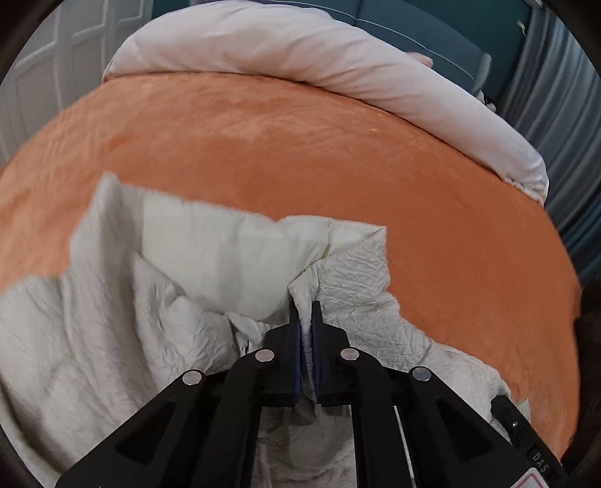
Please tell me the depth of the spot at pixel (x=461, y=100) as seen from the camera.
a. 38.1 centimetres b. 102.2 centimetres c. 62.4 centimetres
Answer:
a
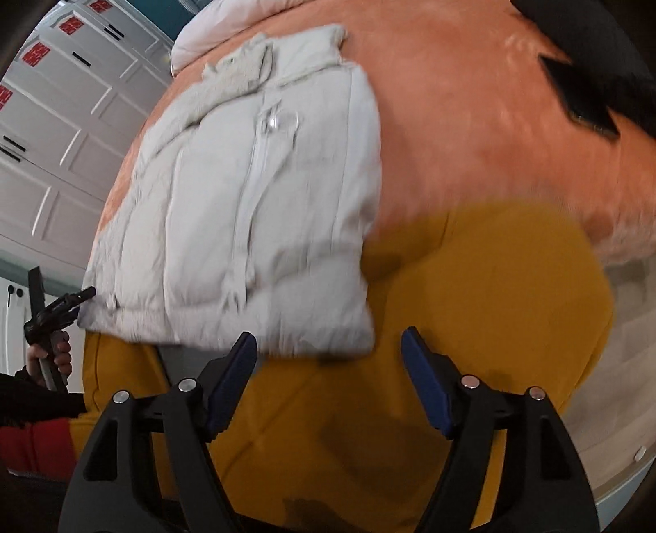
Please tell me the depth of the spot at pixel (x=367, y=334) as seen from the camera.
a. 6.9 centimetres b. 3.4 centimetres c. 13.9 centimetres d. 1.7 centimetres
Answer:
c
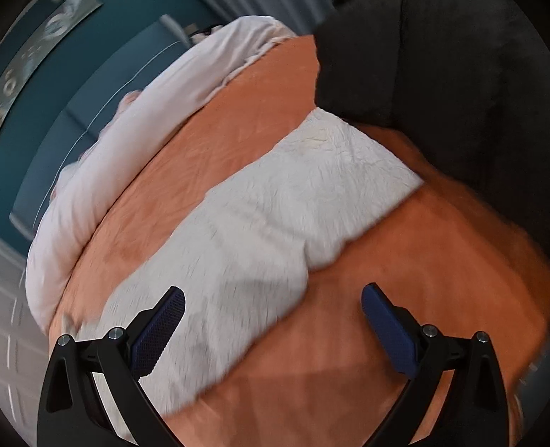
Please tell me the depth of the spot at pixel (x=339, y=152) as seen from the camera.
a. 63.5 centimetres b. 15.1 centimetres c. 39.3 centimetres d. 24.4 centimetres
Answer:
b
